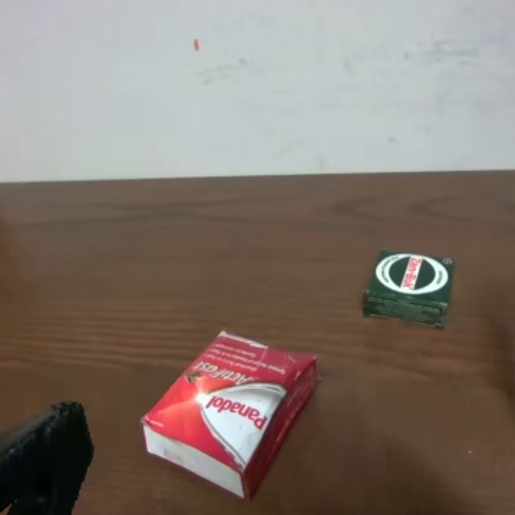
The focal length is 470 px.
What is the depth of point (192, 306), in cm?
40.1
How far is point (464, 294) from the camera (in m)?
0.39
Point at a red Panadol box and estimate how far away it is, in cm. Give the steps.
Position in the image: (217, 423)
Edge pixels: (190, 469), (262, 345)
Apparent size = √((262 − 190)² + (469 − 345)²) = 143 px
Real size ≈ 8.2 cm
Distance from the camera = focal length × real size ÷ apparent size = 470 × 8.2 ÷ 143 = 27.0 cm
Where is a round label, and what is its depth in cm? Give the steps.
Position in the image: (412, 273)
Edge pixels: (376, 273), (448, 273)
Apparent size = 448 − 376 = 72 px
Real size ≈ 5.6 cm
Distance from the camera = focal length × real size ÷ apparent size = 470 × 5.6 ÷ 72 = 36.6 cm
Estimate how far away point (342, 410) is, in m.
0.30
